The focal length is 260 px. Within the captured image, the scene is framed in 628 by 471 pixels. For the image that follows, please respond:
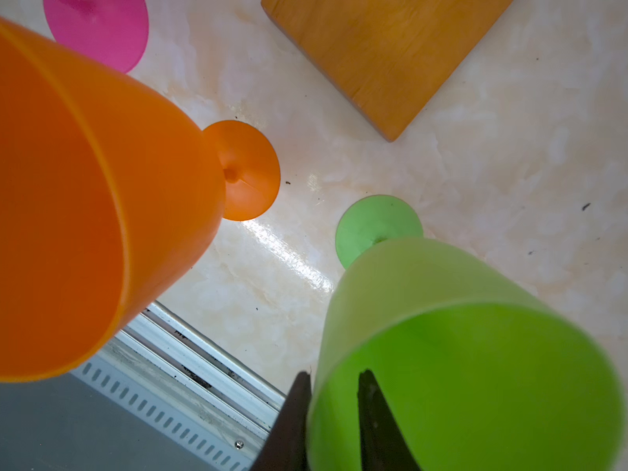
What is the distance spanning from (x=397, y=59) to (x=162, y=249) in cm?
17.4

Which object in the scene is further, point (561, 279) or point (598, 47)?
point (561, 279)

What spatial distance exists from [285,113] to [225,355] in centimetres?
22.5

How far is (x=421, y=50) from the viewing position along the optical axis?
0.166 m

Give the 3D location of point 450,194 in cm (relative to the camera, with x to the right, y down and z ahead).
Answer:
(11.2, -3.1, 20.7)

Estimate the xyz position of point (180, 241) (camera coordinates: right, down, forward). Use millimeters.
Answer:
(-41, 2, 85)

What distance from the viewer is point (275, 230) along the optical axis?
0.760ft

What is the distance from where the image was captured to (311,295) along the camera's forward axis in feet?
0.804

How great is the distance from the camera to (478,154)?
196mm

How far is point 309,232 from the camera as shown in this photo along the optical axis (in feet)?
0.751

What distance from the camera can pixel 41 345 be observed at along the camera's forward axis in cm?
8.0

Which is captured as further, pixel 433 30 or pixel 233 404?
pixel 233 404

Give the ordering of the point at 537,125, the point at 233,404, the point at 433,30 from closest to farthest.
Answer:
the point at 433,30, the point at 537,125, the point at 233,404

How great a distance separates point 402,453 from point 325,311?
191 mm

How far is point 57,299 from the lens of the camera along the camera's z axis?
0.095 m

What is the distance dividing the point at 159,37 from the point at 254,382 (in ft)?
0.966

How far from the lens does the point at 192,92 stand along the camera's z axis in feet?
0.687
